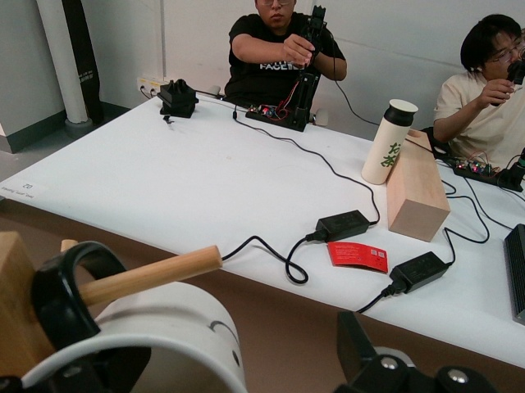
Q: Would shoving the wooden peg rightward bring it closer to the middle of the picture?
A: Yes
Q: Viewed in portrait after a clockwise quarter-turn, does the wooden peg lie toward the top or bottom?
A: Top
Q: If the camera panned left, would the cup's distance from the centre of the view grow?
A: No
